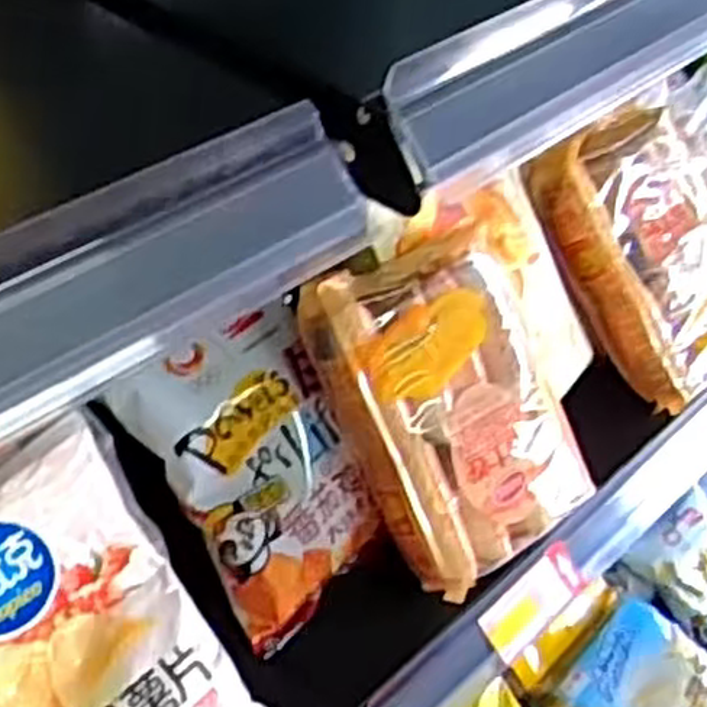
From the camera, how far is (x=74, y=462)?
568 mm

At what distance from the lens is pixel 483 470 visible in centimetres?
65.6

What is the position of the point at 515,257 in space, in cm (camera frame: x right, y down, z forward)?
(11.7, -6.9, 75.8)

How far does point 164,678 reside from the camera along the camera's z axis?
568mm

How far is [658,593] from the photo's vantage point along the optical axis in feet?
4.27

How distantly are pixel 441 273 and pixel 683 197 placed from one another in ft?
0.94

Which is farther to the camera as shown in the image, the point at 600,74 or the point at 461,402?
the point at 461,402

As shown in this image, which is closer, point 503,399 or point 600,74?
point 600,74

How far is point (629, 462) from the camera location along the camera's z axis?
32.31 inches

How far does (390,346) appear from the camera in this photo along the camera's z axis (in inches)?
25.20

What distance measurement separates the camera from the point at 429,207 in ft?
2.35

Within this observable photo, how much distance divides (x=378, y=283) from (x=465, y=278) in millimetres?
57

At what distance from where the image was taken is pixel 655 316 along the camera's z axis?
0.80m

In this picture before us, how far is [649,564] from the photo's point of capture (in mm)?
1301

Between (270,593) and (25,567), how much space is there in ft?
0.55

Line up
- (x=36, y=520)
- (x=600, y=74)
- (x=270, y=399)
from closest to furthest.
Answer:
1. (x=600, y=74)
2. (x=36, y=520)
3. (x=270, y=399)

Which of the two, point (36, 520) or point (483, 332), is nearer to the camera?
point (36, 520)

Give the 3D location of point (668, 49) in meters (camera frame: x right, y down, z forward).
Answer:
(0.135, -0.129, 0.454)

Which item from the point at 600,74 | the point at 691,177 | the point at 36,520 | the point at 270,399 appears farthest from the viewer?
the point at 691,177

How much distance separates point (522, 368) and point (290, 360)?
152 mm

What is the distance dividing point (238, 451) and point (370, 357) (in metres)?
0.10

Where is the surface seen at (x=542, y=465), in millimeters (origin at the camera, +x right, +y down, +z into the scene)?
(125, 75, 685)

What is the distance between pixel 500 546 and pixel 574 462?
0.08m
